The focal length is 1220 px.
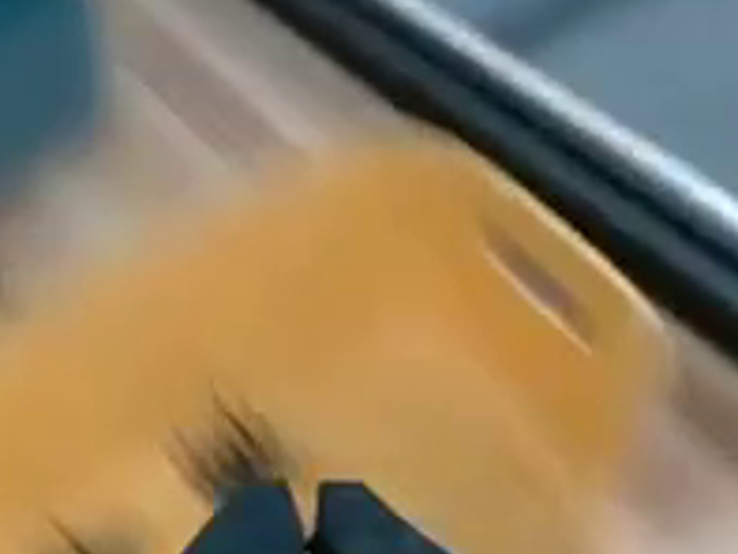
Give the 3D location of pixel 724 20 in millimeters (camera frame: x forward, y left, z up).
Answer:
(1759, -477, 348)

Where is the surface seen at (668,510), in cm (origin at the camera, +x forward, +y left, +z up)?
(28.2, -6.6, -5.3)

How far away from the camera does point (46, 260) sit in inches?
14.51

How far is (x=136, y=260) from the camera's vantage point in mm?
277

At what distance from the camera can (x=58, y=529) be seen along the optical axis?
0.947 feet

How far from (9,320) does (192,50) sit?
0.434ft

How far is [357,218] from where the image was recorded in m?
0.297

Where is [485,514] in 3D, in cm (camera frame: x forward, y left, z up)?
(28.1, -2.6, -5.5)

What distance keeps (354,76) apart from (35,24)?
0.107 meters

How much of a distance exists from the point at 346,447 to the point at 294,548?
21.1cm

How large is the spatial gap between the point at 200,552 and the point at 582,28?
1775 mm

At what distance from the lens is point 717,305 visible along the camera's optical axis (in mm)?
306

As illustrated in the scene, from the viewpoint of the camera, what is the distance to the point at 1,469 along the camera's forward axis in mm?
276

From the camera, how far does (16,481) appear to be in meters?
0.280

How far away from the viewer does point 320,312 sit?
1.011 feet

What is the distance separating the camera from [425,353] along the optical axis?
1.030 ft

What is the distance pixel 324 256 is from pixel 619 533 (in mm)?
94
